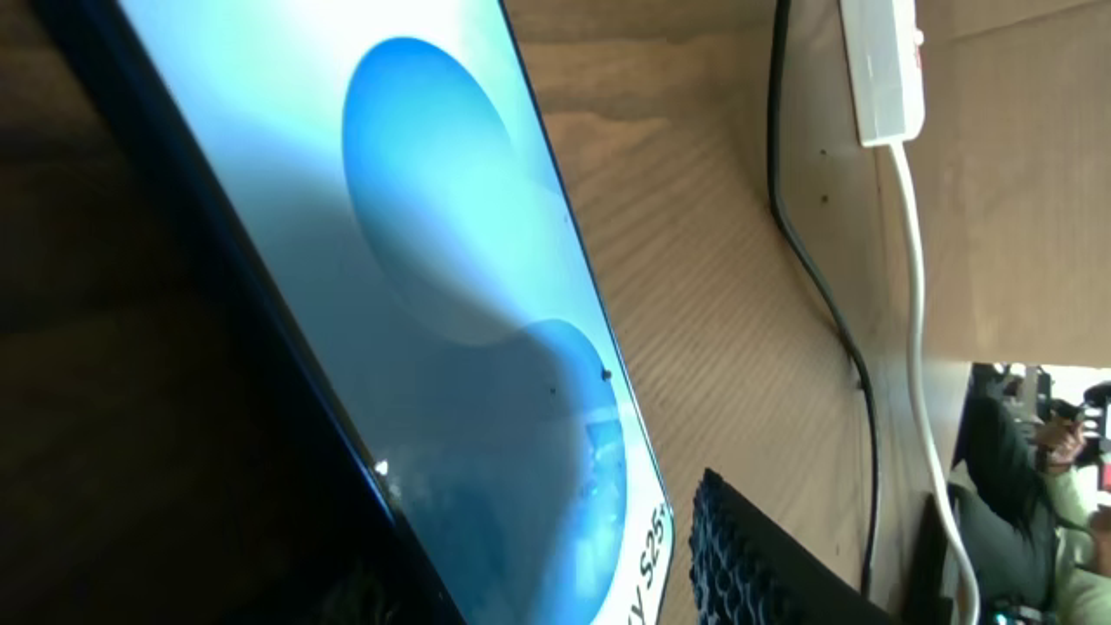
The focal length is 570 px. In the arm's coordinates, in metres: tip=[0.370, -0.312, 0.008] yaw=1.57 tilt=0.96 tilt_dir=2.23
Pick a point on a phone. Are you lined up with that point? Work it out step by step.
Phone: at (353, 103)
Going straight down, the gripper lands at: (534, 507)
Offset right in the image ≈ -0.034 m
Offset up in the image ≈ 0.061 m
Image right, in the arm's axes = (cos(yaw), sin(yaw)) = (cos(1.57), sin(1.57)) = (0.001, 1.000)
Image up, in the arm's axes = (-sin(yaw), cos(yaw)) = (-1.000, 0.001)
Move = offset right × image right + offset up × image up = -0.034 × (0.001, 1.000) + 0.061 × (-1.000, 0.001) = (-0.061, -0.034) m
New position = tip + move = (0.370, -0.312) + (-0.061, -0.034) = (0.309, -0.346) m
Length of the move = √((-0.061)² + (-0.034)²) = 0.070 m
Lined up (within 0.02 m)? 0.070 ≥ 0.02, so no
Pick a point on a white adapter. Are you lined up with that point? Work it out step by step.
White adapter: at (880, 28)
Going straight down, the gripper lands at: (534, 507)
Offset right in the image ≈ 0.240 m
Offset up in the image ≈ 0.192 m
Image right, in the arm's axes = (cos(yaw), sin(yaw)) = (cos(1.57), sin(1.57)) = (0.001, 1.000)
Image up, in the arm's axes = (-sin(yaw), cos(yaw)) = (-1.000, 0.001)
Move = offset right × image right + offset up × image up = 0.240 × (0.001, 1.000) + 0.192 × (-1.000, 0.001) = (-0.192, 0.240) m
New position = tip + move = (0.370, -0.312) + (-0.192, 0.240) = (0.178, -0.072) m
Length of the move = √((-0.192)² + 0.240²) = 0.307 m
Lined up (within 0.02 m)? 0.307 ≥ 0.02, so no
